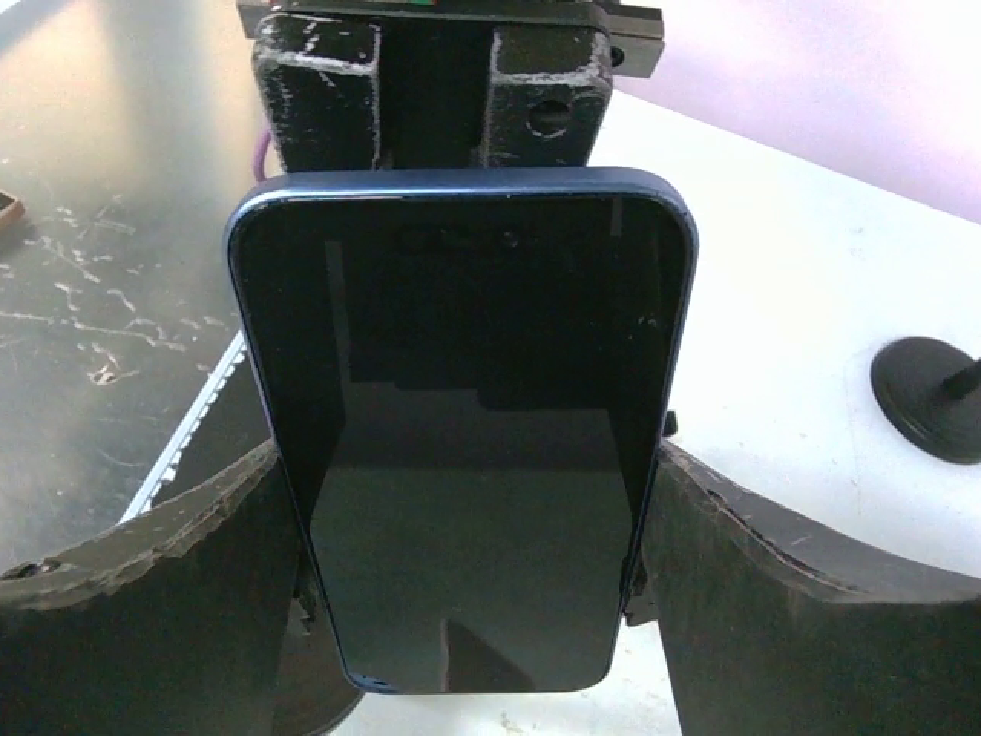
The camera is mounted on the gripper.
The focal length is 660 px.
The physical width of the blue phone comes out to 70 mm.
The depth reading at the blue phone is 102 mm.
